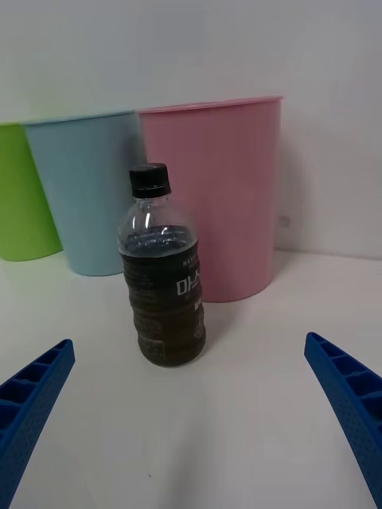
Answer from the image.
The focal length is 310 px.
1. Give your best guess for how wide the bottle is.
66 millimetres
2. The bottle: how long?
184 millimetres
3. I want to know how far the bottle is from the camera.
249 millimetres
